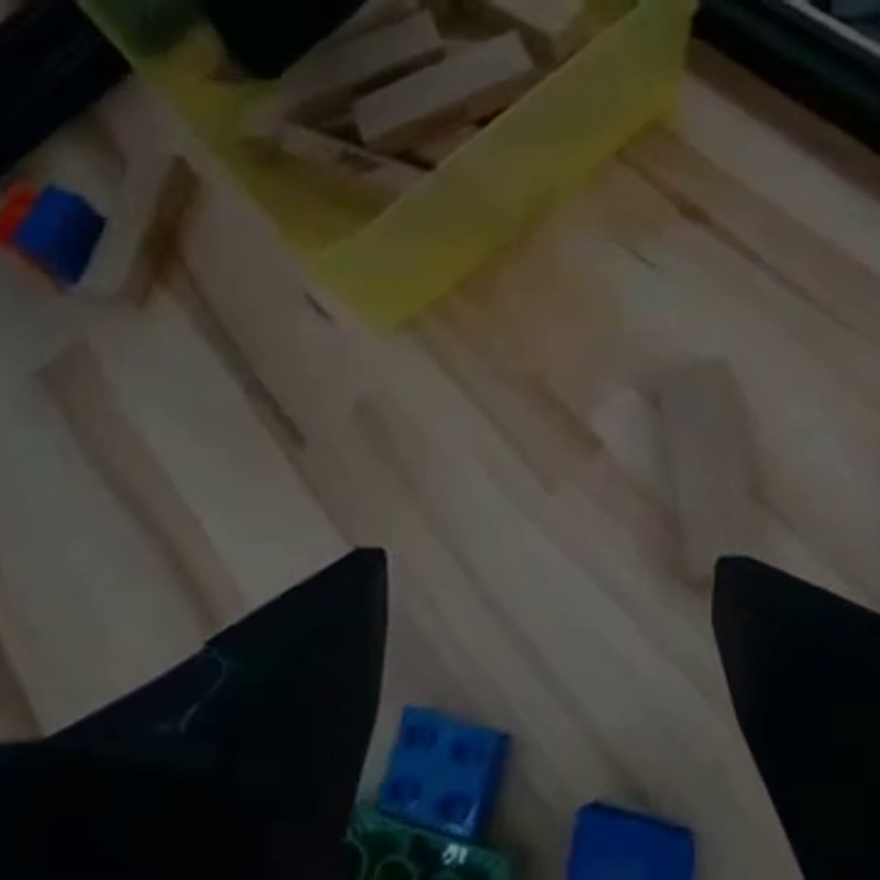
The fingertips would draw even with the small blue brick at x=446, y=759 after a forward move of 9.8 cm.
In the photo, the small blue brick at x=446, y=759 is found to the left of the gripper.
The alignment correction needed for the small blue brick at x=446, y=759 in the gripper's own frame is 2.2 cm left and 12.0 cm down.
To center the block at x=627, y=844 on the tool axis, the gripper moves 2.8 cm right and 11.9 cm down.
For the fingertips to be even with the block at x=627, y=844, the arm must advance 6.5 cm.
